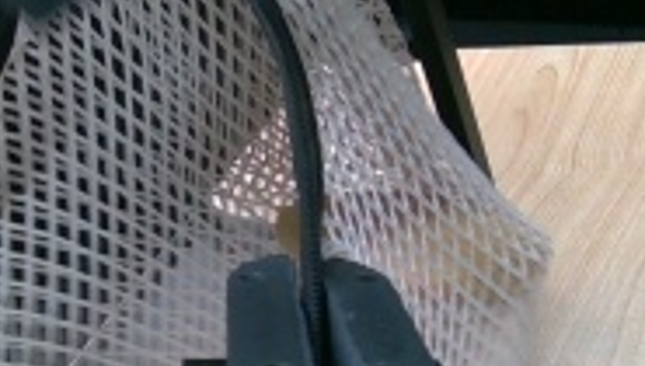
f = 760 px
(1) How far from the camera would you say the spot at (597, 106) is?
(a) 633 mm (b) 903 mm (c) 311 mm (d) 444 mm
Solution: d
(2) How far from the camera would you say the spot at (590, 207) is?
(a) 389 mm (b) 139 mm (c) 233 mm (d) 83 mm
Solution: a
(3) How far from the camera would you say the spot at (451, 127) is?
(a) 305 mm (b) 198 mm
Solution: a
